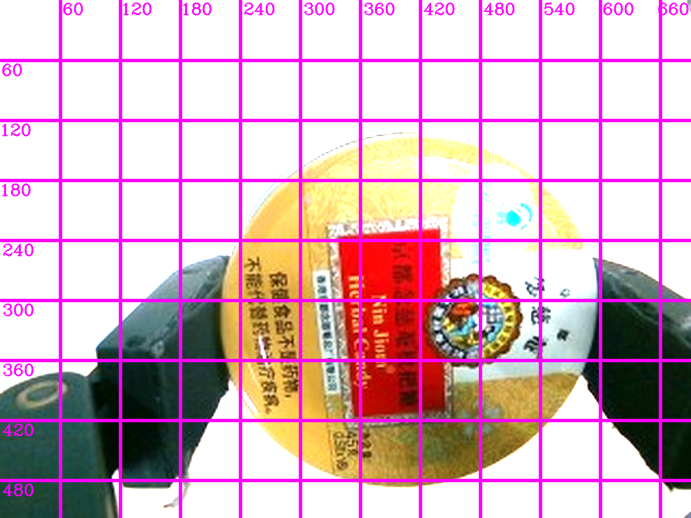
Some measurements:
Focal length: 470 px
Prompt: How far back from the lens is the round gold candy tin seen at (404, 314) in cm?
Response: 8.1 centimeters.

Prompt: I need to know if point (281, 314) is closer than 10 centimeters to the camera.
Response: Yes.

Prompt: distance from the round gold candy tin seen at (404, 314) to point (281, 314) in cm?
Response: 2.1 centimeters.

